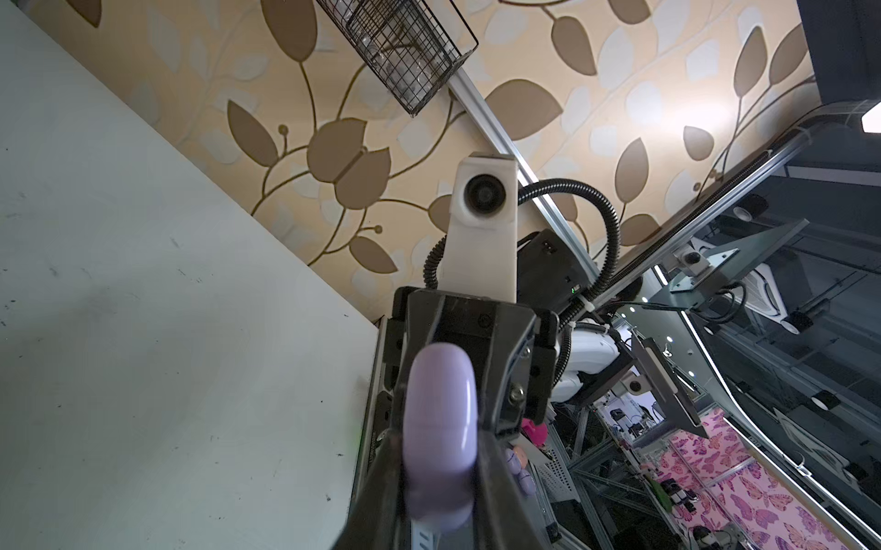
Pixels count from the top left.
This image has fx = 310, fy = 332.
1. What's the spacing between the jaw tips and the lilac charging case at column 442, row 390 in cm? Roughly is fine.
3
